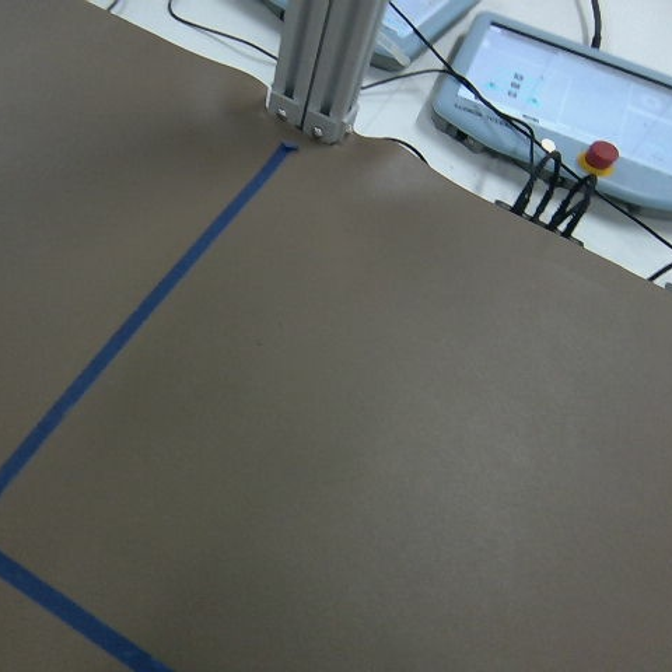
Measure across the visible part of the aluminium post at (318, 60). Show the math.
True span ≈ 6.6 cm
Edges: (279, 49), (366, 74)
Span in pixels = √((366 - 279)² + (74 - 49)²) = 91 px
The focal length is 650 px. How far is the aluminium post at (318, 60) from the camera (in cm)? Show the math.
Depth = focal length × true span / span in pixels = 650 × 6.6 / 91 = 47.1 cm
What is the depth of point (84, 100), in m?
0.511
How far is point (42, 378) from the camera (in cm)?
38.4
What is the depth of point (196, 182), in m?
0.480
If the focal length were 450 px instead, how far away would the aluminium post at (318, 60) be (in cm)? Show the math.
Depth = focal length × true span / span in pixels = 450 × 6.6 / 91 = 32.6 cm
